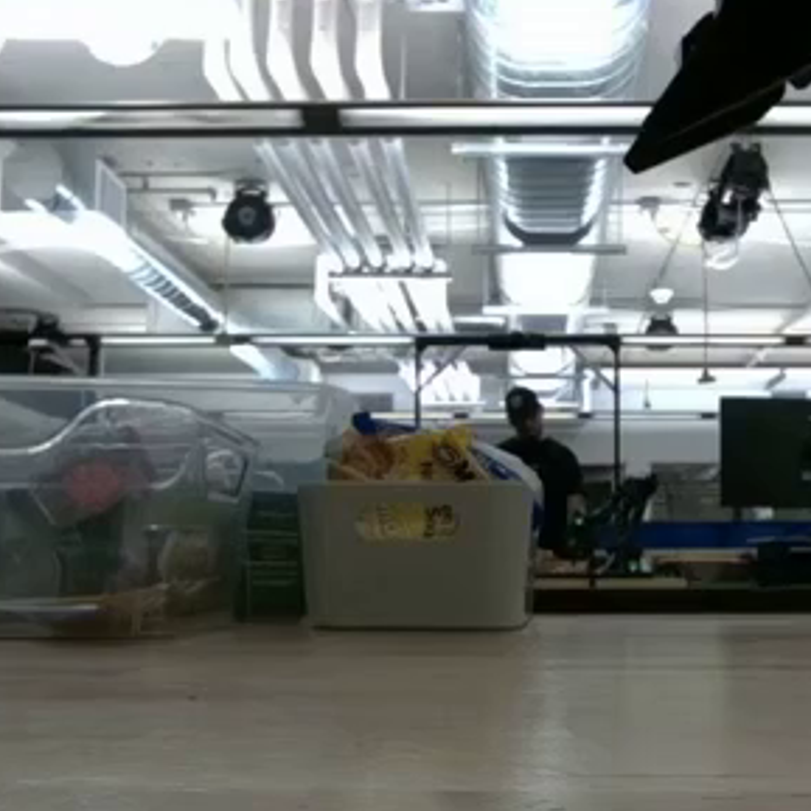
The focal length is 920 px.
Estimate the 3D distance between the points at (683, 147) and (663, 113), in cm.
8.9
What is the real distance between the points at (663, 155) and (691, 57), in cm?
9.4
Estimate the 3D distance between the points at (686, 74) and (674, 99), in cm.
1.1
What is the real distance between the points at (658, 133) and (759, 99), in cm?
15.4
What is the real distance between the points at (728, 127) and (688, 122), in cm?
10.0
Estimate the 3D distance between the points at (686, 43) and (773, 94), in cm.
5.5
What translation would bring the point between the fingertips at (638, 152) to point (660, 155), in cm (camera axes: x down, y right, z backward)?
-1.2, 1.7, -3.8
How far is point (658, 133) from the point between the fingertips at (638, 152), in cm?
4.3
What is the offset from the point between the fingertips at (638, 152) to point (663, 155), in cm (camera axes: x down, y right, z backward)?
-1.2, 1.8, -3.8
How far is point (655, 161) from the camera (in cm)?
49.0
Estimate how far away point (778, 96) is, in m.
0.500
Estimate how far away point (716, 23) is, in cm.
38.9
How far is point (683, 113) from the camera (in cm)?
40.4
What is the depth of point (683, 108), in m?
0.404
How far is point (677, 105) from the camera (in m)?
0.404
